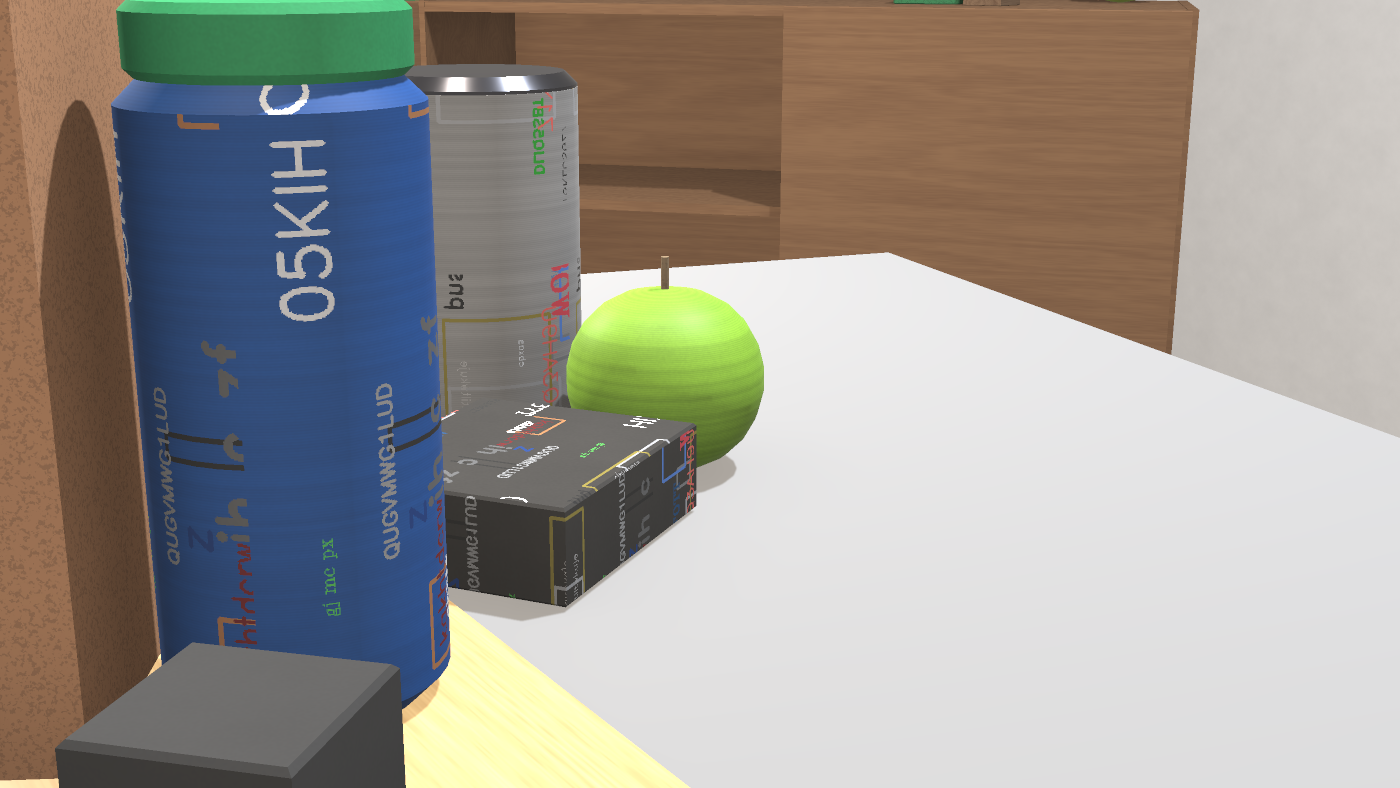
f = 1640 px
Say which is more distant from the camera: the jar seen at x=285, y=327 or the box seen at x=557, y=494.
The box
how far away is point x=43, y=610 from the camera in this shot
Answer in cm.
31.6 centimetres
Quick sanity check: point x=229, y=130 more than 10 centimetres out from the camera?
Yep
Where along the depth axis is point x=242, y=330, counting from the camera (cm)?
31.3 centimetres
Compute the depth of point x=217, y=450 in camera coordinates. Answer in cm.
32.0 centimetres
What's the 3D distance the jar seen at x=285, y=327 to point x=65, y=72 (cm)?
6.7 centimetres
